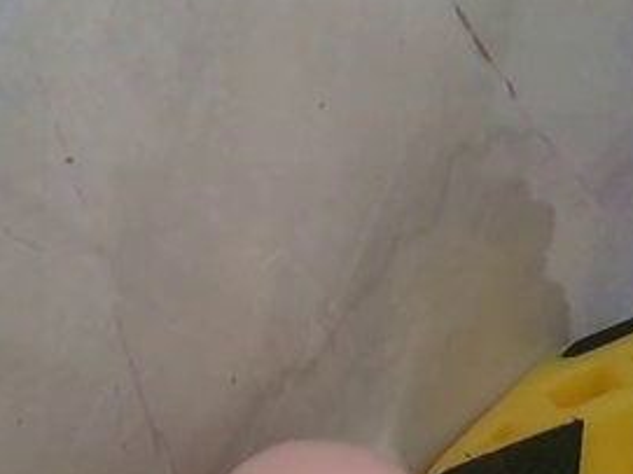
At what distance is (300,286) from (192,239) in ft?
0.053

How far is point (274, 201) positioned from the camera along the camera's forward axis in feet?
0.316

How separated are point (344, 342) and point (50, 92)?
0.154 feet

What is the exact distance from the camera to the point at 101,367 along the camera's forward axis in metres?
0.084

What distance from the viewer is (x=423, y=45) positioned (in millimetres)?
110

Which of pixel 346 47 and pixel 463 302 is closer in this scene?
pixel 346 47

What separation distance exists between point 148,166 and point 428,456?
6.2cm

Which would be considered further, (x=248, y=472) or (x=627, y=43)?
(x=627, y=43)

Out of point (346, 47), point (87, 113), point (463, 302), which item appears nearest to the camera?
point (87, 113)

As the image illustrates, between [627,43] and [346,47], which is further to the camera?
[627,43]

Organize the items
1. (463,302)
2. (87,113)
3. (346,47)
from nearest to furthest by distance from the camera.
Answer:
(87,113)
(346,47)
(463,302)

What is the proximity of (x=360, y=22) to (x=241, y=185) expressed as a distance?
0.077 feet

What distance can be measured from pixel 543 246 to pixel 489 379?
21mm

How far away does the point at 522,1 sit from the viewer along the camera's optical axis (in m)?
0.122

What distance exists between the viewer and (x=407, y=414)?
0.119m

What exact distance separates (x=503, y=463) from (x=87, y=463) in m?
0.057

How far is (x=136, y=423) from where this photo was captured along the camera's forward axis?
0.087 m

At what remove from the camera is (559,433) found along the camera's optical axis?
0.117 meters

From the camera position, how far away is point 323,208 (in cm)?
10.2

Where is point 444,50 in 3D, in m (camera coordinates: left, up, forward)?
(-0.015, 0.022, 0.113)

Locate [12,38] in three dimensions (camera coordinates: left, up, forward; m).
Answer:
(0.024, 0.016, 0.073)

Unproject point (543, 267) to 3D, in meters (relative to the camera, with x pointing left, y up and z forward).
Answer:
(-0.033, -0.005, 0.137)

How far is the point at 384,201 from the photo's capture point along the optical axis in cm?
10.9
